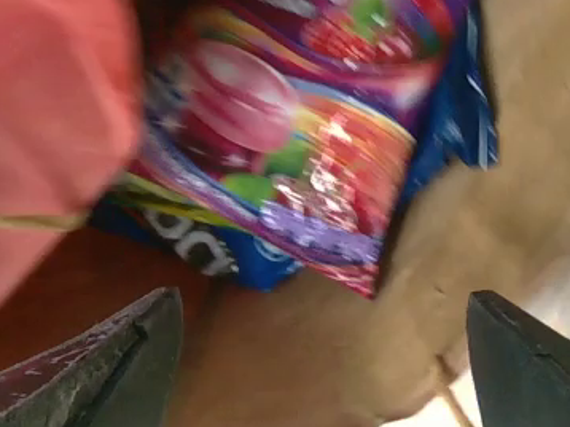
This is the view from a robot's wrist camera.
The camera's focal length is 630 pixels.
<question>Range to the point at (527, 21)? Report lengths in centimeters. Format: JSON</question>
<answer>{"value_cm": 17.9}</answer>
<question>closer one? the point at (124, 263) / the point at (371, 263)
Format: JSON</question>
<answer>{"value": "point at (371, 263)"}</answer>
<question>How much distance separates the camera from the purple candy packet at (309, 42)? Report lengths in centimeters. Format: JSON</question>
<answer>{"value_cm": 20.3}</answer>
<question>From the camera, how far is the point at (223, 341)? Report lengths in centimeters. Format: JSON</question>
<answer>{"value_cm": 28.3}</answer>
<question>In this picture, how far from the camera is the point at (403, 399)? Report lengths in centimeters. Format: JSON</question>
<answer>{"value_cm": 19.4}</answer>
